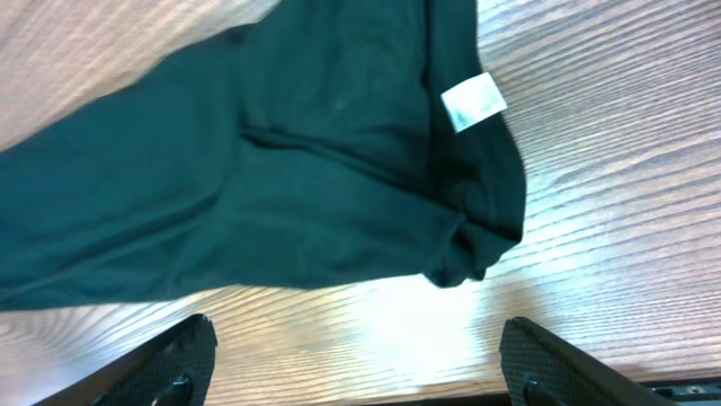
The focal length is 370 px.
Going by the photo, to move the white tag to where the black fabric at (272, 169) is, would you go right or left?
Left
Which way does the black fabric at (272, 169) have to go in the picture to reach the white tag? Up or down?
Up
